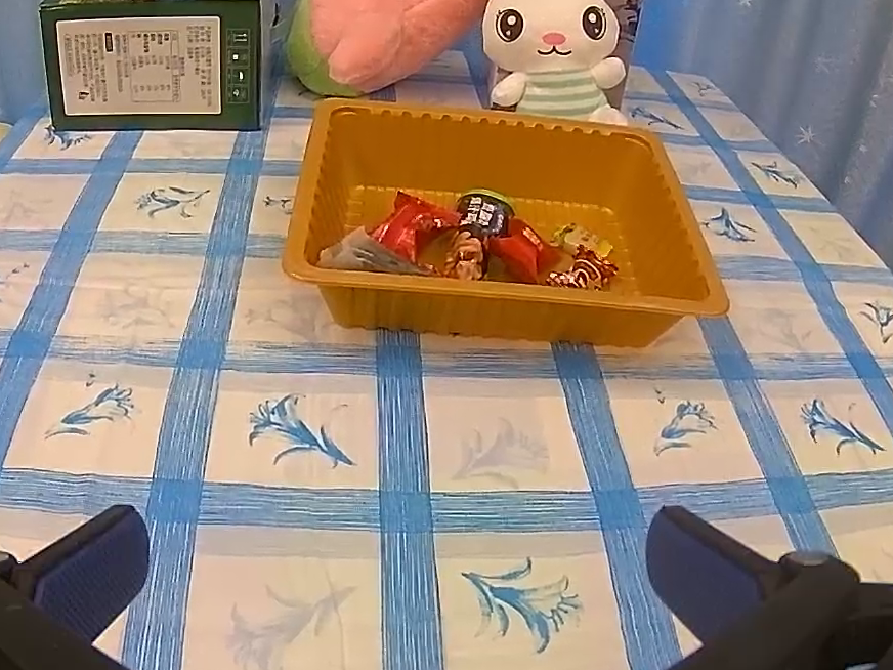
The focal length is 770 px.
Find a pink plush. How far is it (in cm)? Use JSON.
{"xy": [370, 24], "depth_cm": 67.7}
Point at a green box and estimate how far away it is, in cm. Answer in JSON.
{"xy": [160, 33], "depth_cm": 61.1}
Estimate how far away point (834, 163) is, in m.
0.92
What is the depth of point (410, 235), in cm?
52.3
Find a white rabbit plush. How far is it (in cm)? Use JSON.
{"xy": [552, 33], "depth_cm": 62.2}
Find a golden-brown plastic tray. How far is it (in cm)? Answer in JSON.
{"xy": [603, 176], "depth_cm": 59.9}
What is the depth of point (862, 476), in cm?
42.3
